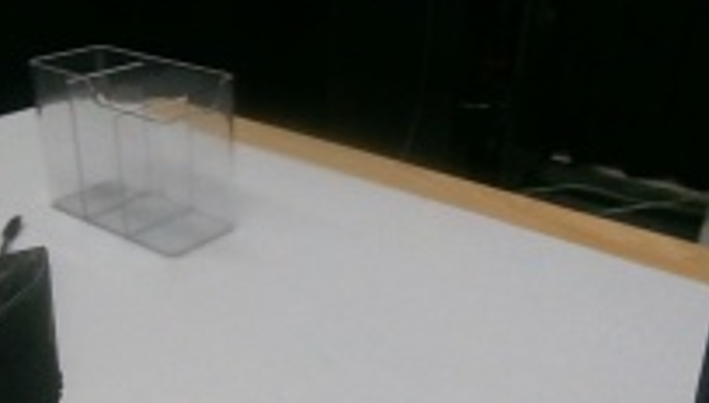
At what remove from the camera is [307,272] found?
1.441 feet

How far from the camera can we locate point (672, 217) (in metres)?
2.056

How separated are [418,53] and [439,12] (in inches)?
3.79

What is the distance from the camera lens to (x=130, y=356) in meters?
0.355

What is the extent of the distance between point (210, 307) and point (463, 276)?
0.489 ft

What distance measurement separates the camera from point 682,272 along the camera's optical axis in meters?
0.499

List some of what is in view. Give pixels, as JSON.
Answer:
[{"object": "clear box", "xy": [137, 147]}]

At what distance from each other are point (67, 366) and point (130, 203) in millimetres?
132

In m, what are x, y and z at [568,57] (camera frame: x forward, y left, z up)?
(2.220, -0.600, 0.404)

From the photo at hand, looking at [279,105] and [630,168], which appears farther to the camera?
[630,168]

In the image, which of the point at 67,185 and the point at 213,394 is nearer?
the point at 213,394

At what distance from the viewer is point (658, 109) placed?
7.156 ft

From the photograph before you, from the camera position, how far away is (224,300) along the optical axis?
0.407m

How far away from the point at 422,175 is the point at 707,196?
1790 millimetres

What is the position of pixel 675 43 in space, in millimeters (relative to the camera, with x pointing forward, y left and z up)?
(2107, -851, 417)

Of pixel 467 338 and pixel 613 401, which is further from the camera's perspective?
pixel 467 338

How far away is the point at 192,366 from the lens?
1.150 feet

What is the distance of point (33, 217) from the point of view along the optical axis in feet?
1.606
